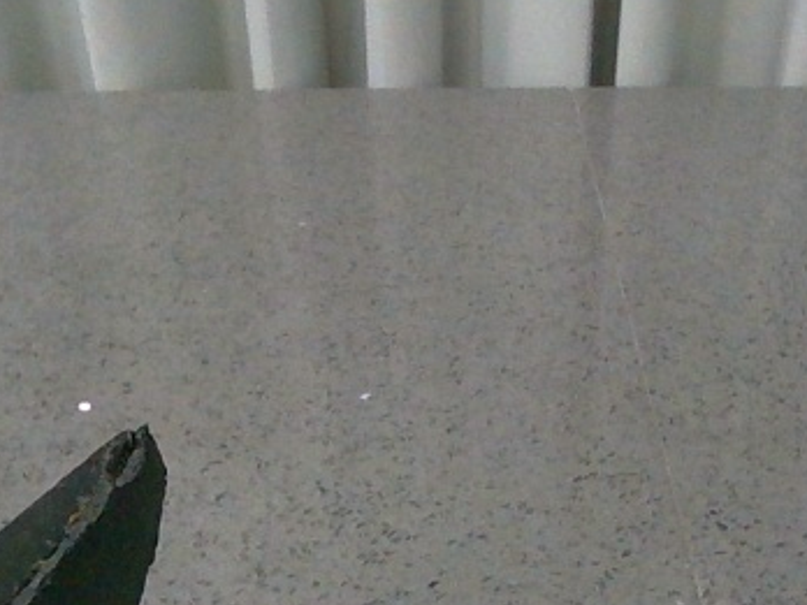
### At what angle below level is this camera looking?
Around 34 degrees.

